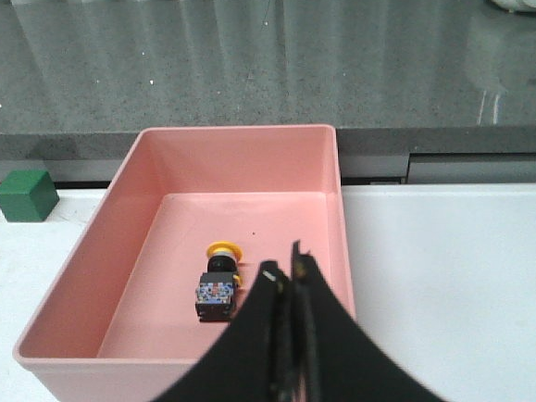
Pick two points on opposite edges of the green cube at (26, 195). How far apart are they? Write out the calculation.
Physical span ≈ 6.5 cm
Opposite edges: (26, 170), (26, 221)
Span in pixels = 221 − 170 = 51 px
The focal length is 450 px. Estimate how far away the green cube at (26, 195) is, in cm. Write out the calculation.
Distance from the camera = focal length × physical span ÷ span in pixels = 450 × 6.5 ÷ 51 = 57.4 cm
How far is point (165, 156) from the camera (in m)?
0.575
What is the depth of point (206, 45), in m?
0.829
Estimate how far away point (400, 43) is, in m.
0.792
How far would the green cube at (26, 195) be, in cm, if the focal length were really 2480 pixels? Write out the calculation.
Distance from the camera = focal length × physical span ÷ span in pixels = 2480 × 6.5 ÷ 51 = 316.1 cm
